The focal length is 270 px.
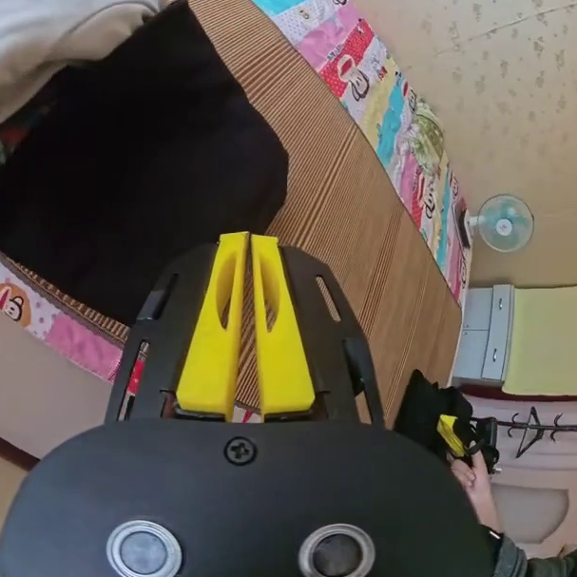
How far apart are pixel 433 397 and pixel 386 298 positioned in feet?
2.20

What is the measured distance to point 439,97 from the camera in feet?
4.08

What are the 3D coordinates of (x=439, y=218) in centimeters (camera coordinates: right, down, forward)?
(89.2, -37.2, 141.3)

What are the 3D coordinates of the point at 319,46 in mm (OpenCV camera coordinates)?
(146, -852, 709)

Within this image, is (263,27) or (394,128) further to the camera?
(394,128)

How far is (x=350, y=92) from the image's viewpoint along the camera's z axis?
81.3 cm

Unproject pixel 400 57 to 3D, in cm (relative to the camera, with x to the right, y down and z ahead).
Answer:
(71.4, -128.2, 111.7)

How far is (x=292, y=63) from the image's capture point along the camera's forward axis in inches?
24.30

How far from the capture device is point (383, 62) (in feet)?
3.44

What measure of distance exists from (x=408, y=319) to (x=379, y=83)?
1082 mm

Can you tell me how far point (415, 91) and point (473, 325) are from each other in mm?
2387

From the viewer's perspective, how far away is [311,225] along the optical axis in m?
0.67

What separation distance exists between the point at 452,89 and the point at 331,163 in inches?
49.61

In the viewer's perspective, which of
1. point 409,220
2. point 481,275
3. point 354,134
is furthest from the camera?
point 481,275

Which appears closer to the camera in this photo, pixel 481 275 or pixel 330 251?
pixel 330 251

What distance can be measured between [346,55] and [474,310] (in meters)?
2.84

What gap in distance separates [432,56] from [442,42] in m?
0.11

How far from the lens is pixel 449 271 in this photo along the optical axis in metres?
1.50

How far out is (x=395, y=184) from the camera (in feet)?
3.42

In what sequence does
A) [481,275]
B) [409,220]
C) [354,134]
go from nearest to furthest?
[354,134], [409,220], [481,275]

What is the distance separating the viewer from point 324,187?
704 mm

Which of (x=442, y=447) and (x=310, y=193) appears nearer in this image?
(x=310, y=193)

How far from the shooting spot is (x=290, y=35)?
0.61 m
